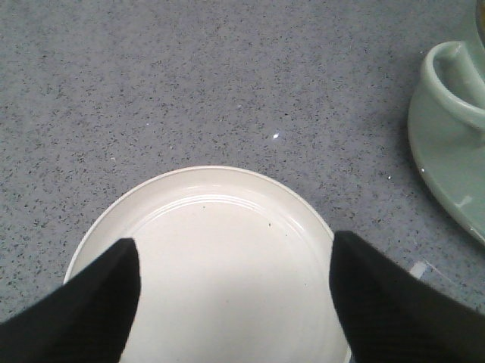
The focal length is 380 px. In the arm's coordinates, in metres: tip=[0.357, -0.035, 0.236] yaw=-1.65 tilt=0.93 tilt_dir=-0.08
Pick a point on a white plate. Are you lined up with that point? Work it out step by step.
White plate: at (235, 249)
Going straight down, the gripper lands at: (227, 335)
Offset right in the picture ≈ 0.005 m
Offset up in the picture ≈ 0.061 m
Picture right, in the arm's axes = (cos(yaw), sin(yaw)) = (cos(-1.65), sin(-1.65)) = (-0.079, -0.997)
Picture up, in the arm's axes = (-sin(yaw), cos(yaw)) = (0.997, -0.079)
Move = offset right * picture right + offset up * picture up = 0.005 * (-0.079, -0.997) + 0.061 * (0.997, -0.079) = (0.060, -0.010) m
Goal = tip + move = (0.357, -0.035) + (0.060, -0.010) = (0.417, -0.045) m
Distance to move = sqrt(0.060^2 + (-0.010)^2) = 0.061 m
Lined up (within 0.02 m)? 0.061 >= 0.02, so no
